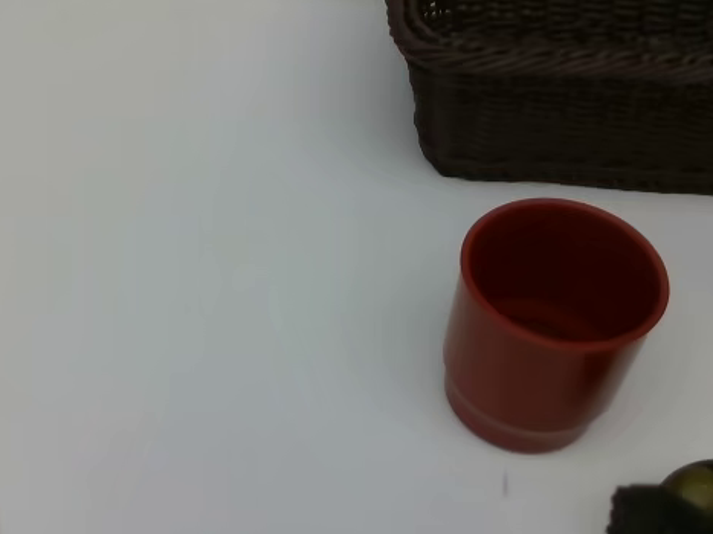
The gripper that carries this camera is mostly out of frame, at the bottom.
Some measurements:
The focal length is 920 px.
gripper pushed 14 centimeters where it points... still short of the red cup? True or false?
true

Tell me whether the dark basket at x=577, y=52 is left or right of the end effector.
Right!

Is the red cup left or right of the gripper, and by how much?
Approximately 12.9 centimeters to the right.

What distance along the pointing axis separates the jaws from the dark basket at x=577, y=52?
The dark basket at x=577, y=52 is 34.1 centimeters ahead.

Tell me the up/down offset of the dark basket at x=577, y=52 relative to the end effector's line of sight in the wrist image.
A correction of 1.0 centimeters up.

